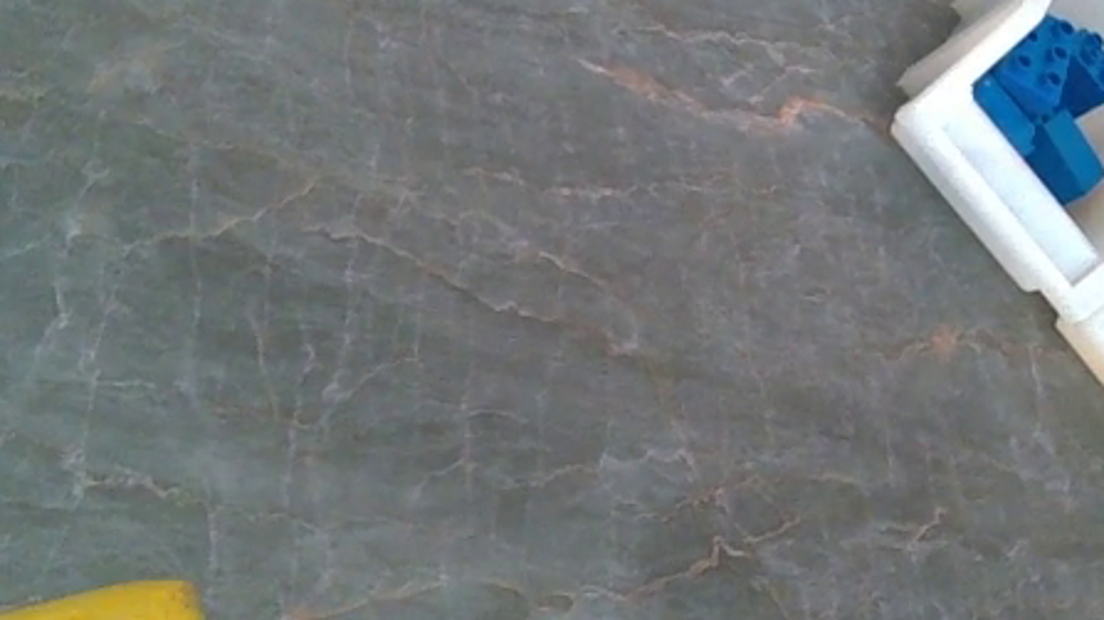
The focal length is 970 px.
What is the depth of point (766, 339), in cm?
34.0
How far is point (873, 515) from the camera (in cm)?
33.9
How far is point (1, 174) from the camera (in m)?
0.217
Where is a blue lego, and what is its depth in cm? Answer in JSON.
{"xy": [1063, 159], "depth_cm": 44.8}
